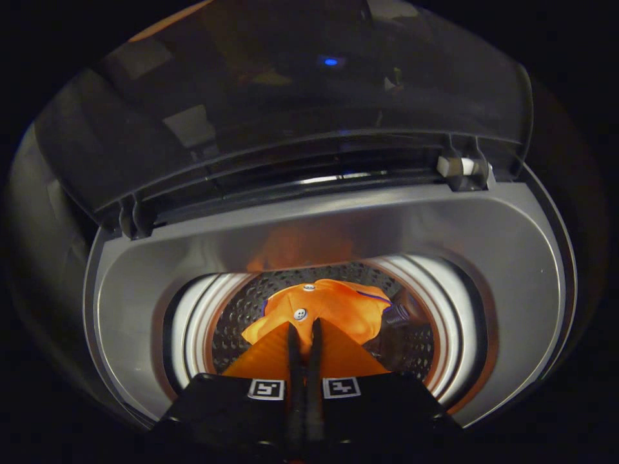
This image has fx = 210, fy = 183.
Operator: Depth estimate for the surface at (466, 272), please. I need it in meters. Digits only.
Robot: 0.128
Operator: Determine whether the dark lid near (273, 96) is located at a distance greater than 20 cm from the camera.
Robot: No
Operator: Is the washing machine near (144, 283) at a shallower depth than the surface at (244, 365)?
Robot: No
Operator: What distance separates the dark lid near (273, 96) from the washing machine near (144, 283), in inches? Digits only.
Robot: 7.2
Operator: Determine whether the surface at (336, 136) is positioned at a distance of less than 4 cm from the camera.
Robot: No
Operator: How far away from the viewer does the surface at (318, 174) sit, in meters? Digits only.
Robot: 0.116
